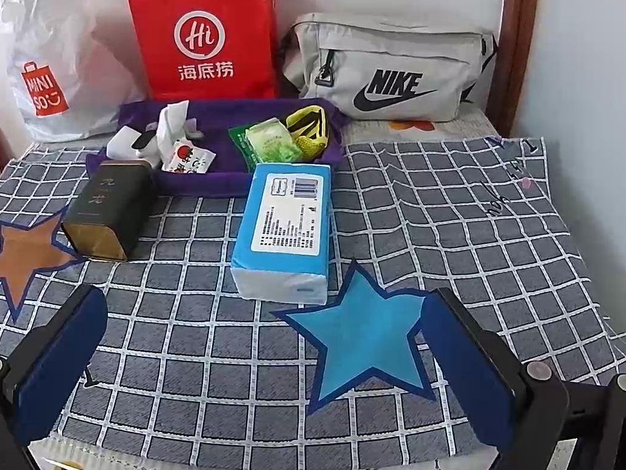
(1) Real dimensions only: which is smaller, the blue tissue pack or the grey Nike bag @ 379,69?
Solution: the blue tissue pack
(2) Horizontally in the photo, is the path from the blue tissue pack to the grey Nike bag @ 379,69 to the right or to the left?
Solution: right
(3) So to get the blue tissue pack to the grey Nike bag @ 379,69, are we moving it closer to the camera or farther from the camera?
Solution: farther
